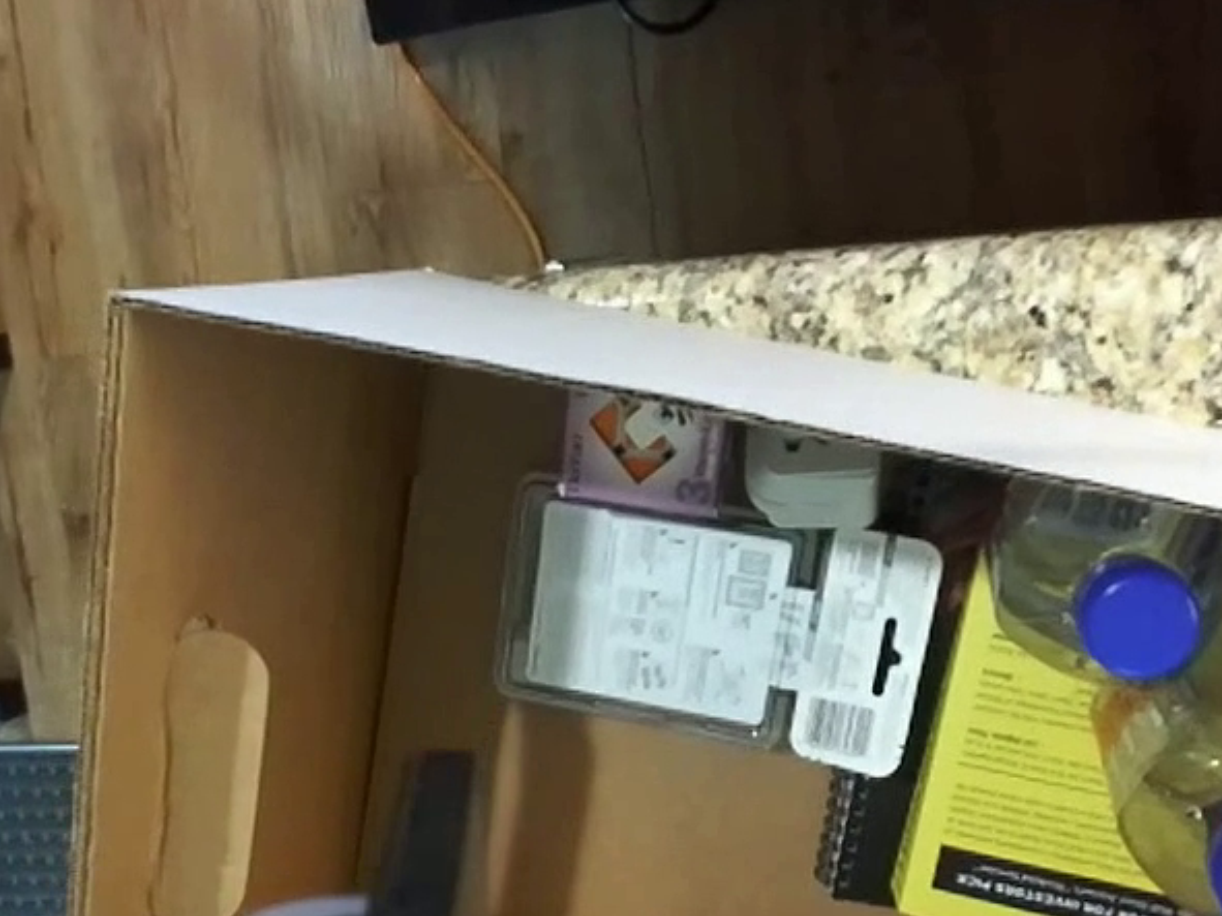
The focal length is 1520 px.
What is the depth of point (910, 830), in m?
0.618
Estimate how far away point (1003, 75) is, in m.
1.312
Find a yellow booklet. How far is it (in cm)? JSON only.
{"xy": [1020, 871], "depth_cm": 60.5}
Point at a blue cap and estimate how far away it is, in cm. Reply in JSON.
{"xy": [1132, 602], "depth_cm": 39.5}
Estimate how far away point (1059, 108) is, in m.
1.310
